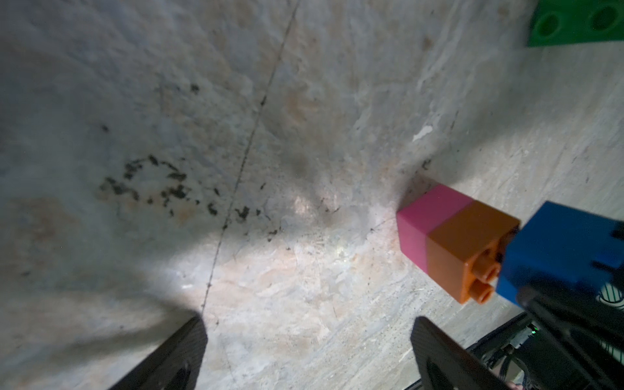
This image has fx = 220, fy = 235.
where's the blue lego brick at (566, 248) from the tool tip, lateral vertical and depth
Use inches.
3.9 right, then 1.3 up, then 0.2 forward

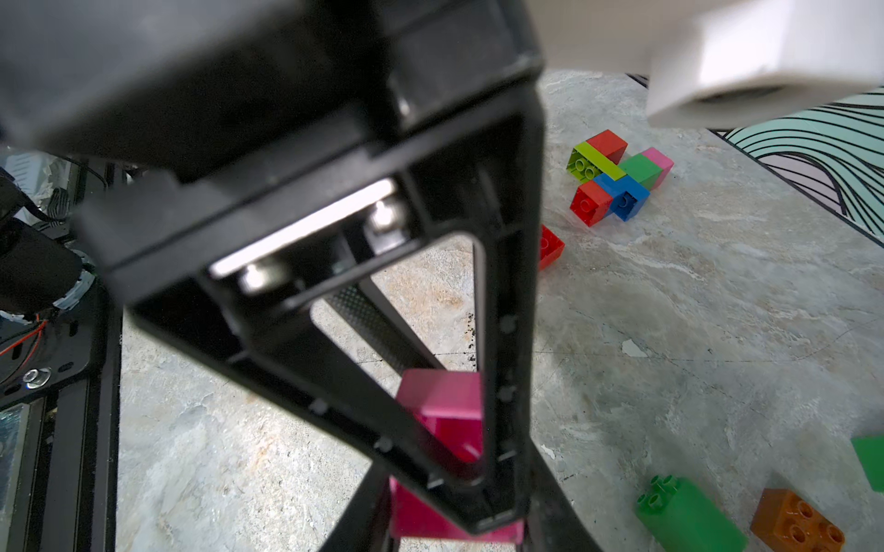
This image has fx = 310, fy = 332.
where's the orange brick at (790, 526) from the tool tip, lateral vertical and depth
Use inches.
8.5 right, then 5.4 down, then 1.9 forward

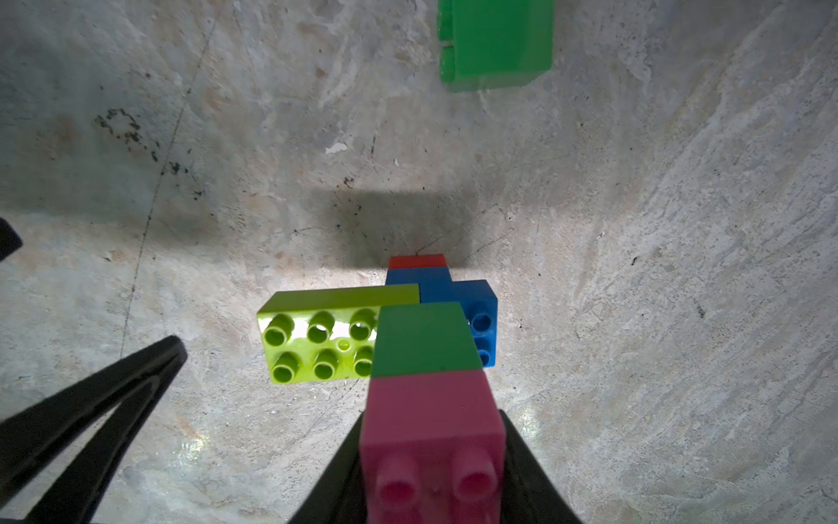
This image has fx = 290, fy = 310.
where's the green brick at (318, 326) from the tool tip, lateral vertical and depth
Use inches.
1.8 left, then 0.4 up, then 1.4 forward

